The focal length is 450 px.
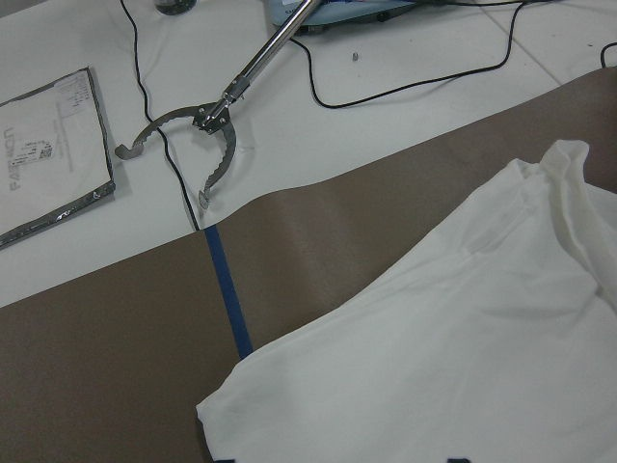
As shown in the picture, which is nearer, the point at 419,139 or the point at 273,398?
the point at 273,398

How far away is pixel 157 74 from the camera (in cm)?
63.6

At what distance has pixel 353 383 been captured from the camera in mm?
277

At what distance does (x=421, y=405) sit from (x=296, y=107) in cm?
40.0

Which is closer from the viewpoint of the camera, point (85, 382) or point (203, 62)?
point (85, 382)

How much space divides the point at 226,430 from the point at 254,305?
3.26 inches

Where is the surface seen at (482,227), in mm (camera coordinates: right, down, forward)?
(122, -5, 315)

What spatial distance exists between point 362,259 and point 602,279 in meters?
0.153

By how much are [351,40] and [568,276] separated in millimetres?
443

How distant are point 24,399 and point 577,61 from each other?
2.093 ft

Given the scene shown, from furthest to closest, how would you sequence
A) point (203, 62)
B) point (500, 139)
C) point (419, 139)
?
point (203, 62) > point (419, 139) > point (500, 139)

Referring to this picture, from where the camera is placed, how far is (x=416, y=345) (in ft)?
0.924

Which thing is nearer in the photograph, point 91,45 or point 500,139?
point 500,139

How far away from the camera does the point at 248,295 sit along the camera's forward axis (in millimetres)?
318

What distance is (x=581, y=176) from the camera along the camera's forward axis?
298 mm

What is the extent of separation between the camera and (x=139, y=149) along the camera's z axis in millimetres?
552

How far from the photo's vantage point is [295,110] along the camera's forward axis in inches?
21.84

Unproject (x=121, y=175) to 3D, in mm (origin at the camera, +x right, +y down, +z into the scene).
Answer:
(-227, -72, 545)

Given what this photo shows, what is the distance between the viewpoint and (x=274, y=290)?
12.46 inches

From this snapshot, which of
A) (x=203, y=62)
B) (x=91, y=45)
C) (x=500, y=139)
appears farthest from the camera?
(x=91, y=45)

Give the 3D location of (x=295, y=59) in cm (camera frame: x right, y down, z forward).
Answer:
(-1.8, -23.5, 60.4)

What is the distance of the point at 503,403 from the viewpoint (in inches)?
10.09
